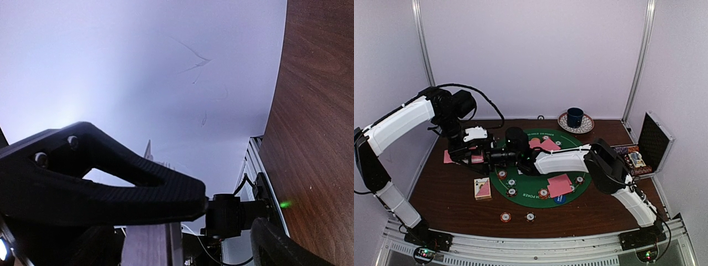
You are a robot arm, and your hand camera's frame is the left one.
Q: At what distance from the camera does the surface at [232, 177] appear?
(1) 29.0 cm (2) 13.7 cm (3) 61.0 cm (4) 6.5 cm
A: 3
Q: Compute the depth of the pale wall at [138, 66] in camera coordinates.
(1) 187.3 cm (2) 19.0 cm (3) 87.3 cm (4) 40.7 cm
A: 4
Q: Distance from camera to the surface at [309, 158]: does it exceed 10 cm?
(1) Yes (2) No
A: 1
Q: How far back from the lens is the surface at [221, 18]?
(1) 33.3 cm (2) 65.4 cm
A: 1
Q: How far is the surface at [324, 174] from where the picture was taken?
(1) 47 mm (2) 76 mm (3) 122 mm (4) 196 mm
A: 4
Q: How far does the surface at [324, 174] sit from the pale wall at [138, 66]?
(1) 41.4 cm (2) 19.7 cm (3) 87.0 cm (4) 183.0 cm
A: 1
